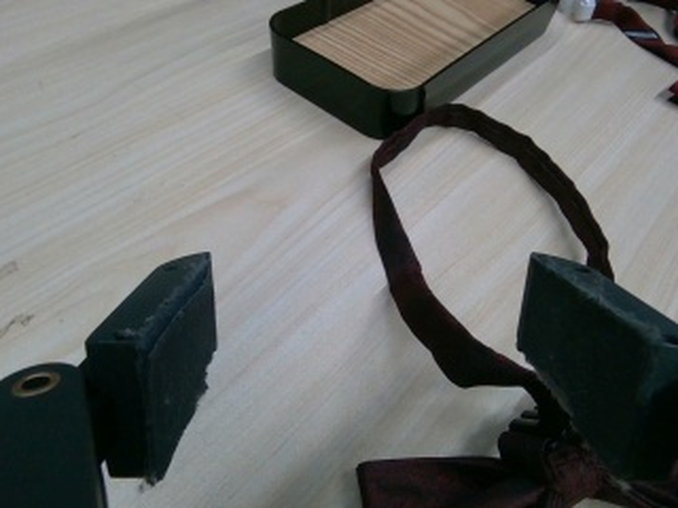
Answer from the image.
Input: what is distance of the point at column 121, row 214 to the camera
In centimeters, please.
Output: Approx. 19.9 cm.
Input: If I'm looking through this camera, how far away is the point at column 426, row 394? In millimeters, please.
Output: Approx. 163 mm.
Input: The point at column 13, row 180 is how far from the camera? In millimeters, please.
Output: Approx. 205 mm.
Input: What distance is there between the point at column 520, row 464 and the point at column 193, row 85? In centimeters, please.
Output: Approx. 24.2 cm.
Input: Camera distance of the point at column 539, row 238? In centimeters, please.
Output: Approx. 21.3 cm.
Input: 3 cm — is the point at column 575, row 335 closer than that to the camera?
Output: Nope.
